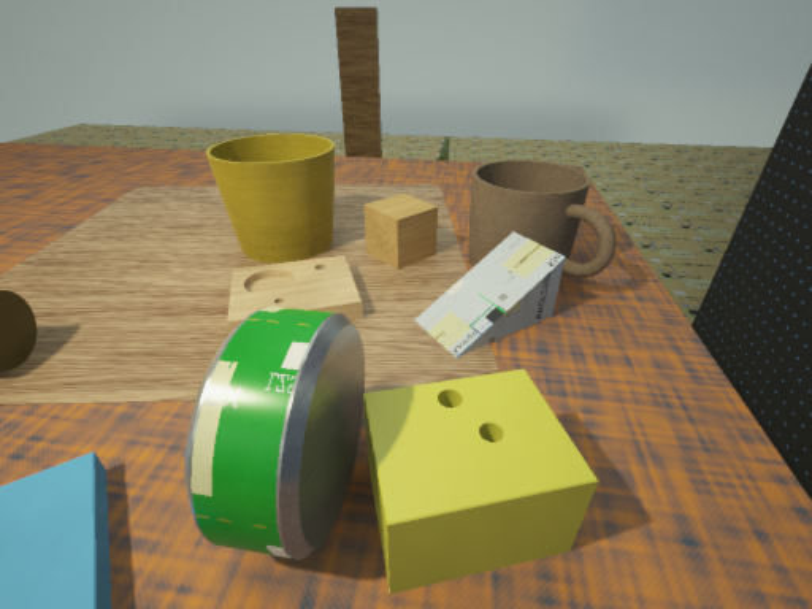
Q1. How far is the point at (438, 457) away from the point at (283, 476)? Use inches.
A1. 2.1 inches

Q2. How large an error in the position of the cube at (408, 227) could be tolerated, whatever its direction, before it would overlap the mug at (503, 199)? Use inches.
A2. 1.0 inches

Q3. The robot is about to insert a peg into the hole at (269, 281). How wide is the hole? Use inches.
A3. 1.4 inches

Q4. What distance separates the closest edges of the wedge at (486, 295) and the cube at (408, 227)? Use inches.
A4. 2.6 inches

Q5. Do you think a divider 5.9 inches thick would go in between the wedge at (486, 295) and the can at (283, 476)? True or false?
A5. False

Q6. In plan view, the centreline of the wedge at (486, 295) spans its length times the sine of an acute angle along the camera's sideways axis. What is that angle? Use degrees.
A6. 58 degrees

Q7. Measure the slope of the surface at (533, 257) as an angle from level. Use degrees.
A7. 29 degrees

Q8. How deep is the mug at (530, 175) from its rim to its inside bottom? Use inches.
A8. 2.8 inches

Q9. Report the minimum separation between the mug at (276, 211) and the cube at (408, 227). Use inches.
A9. 1.2 inches

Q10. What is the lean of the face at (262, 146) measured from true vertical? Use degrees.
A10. 5 degrees

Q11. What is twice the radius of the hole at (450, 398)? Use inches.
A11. 0.4 inches

